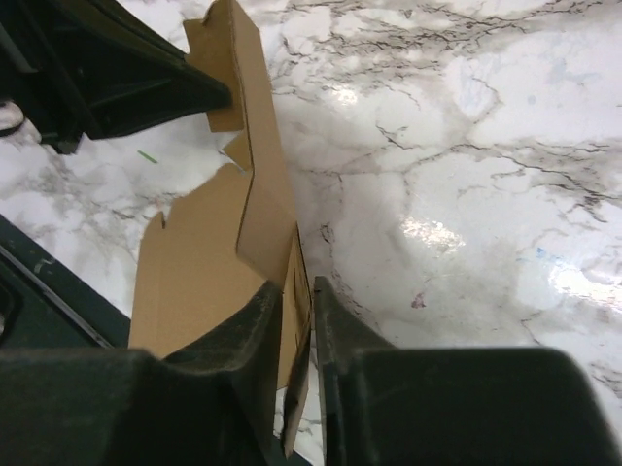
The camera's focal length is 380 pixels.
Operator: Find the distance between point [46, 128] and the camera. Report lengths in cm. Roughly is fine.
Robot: 21 centimetres
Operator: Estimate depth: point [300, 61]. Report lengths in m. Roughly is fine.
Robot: 0.27 metres
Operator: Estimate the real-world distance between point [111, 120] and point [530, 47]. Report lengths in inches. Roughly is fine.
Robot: 10 inches
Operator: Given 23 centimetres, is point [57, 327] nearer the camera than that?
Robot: nope
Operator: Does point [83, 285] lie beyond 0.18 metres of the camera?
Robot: yep
